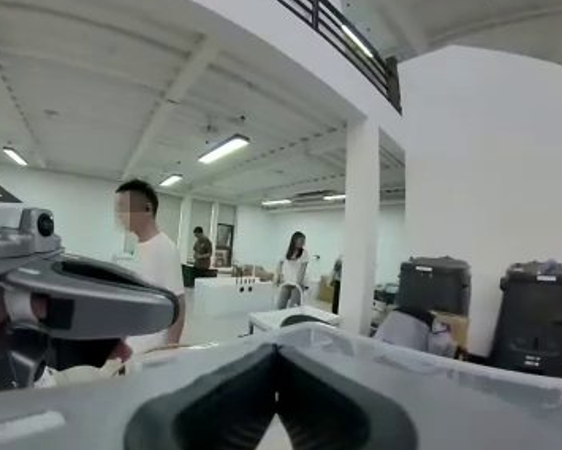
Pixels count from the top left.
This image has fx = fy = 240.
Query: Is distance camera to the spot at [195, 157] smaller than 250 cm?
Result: no
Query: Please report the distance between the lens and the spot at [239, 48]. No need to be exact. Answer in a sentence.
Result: In camera coordinates, the spot at [239, 48] has a depth of 135 cm.
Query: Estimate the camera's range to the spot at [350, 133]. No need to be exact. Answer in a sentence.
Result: From the viewpoint of this photo, the spot at [350, 133] is 219 cm away.
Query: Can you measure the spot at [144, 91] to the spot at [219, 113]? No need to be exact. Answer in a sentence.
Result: The direct distance between the spot at [144, 91] and the spot at [219, 113] works out to 86 cm.
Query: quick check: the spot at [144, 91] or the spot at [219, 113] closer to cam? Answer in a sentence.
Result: Between the spot at [144, 91] and the spot at [219, 113], the one more in the foreground is the spot at [144, 91].
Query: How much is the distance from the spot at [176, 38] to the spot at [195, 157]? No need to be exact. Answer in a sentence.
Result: Taking depth into account, the spot at [176, 38] and the spot at [195, 157] are 278 cm apart.
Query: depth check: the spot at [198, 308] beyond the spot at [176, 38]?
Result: yes
